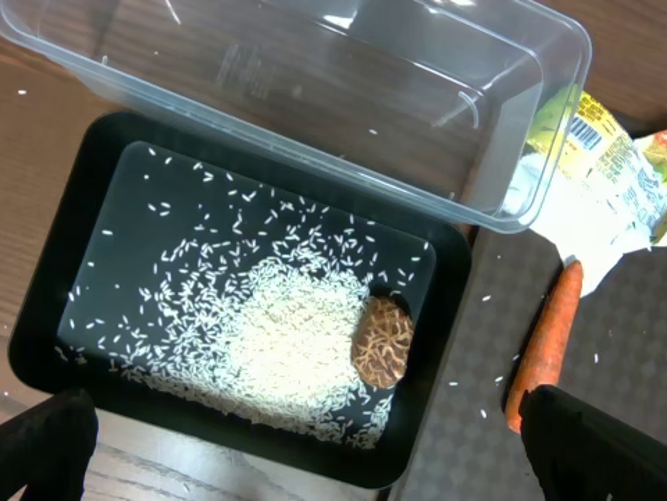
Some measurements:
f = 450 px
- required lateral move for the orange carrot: right
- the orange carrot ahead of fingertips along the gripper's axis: 20 cm
